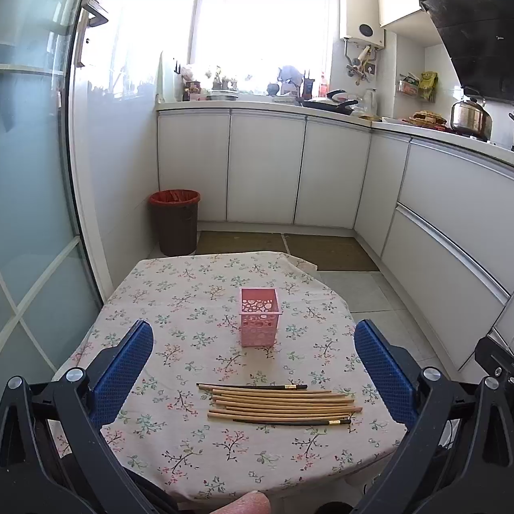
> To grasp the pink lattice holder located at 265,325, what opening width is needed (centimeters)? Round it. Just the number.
7
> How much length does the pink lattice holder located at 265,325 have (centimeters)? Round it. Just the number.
12
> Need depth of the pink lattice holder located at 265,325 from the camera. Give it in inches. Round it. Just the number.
18
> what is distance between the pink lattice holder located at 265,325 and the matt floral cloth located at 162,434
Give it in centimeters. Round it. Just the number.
27
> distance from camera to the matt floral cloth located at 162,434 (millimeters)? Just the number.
295
